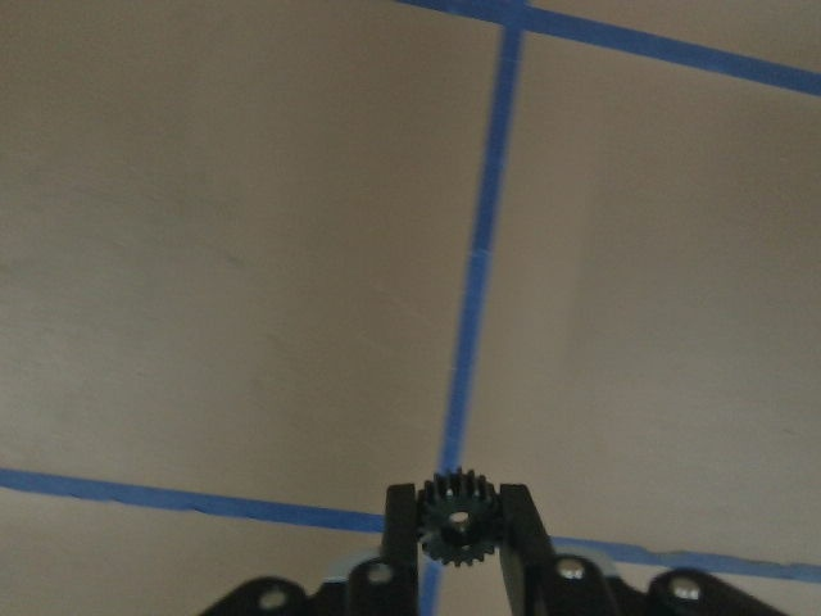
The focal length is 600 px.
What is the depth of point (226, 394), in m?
0.273
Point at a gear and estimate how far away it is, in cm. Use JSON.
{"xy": [459, 519], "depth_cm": 15.9}
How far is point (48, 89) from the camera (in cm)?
24.6
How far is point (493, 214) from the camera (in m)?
0.270
